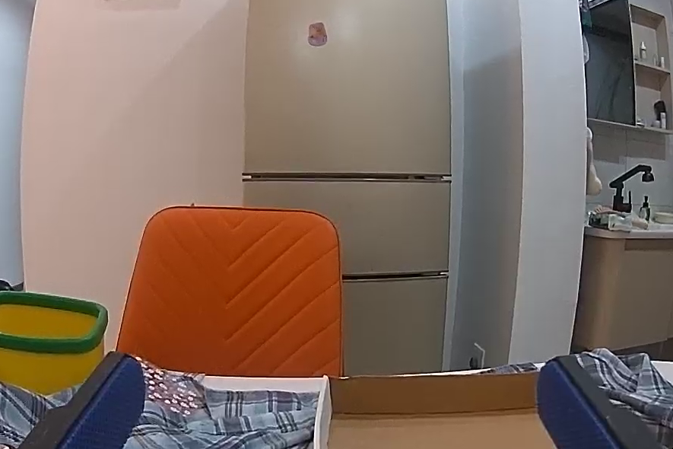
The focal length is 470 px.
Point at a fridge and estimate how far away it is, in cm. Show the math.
Location: (349, 20)
Edge pixels: (245, 129), (450, 132)
Size in pixels = sqrt((450 - 245)^2 + (132 - 129)^2) = 205 px
Real size ≈ 50.6 cm
Depth = focal length * real size / size in pixels = 470 * 50.6 / 205 = 116.0 cm
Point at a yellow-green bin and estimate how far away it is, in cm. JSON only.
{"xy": [41, 343], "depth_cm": 33.2}
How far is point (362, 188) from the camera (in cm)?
112.5
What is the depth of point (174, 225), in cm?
73.8
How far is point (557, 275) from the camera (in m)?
1.30
